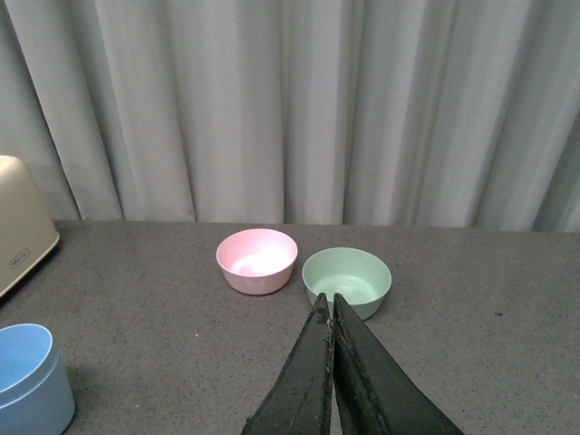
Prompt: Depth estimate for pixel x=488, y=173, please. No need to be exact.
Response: Looks like 66 cm.

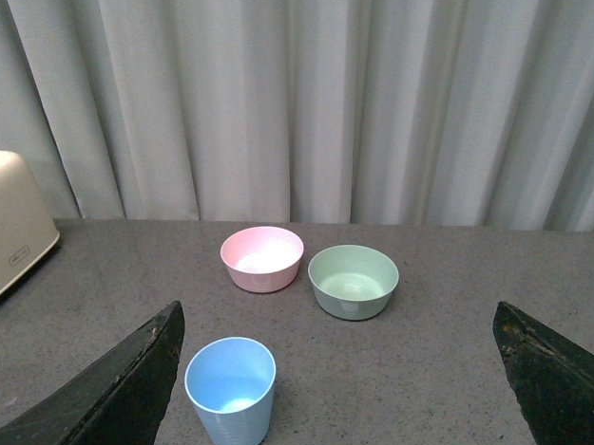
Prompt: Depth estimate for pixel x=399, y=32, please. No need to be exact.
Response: Looks like 57 cm.

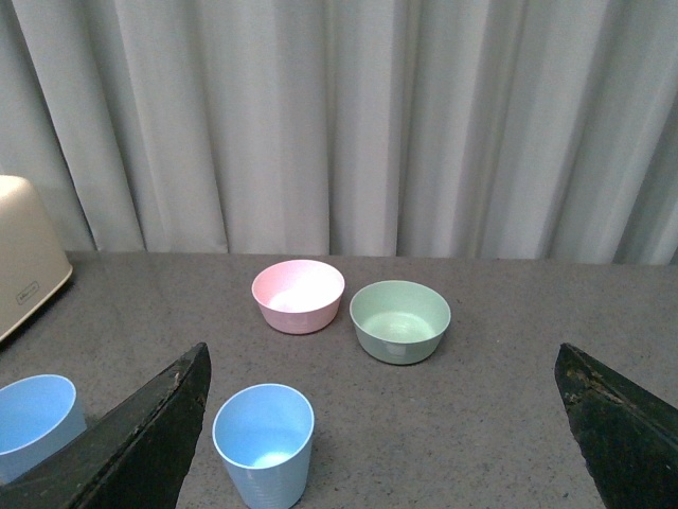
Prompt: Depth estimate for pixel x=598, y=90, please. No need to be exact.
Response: Looks like 59 cm.

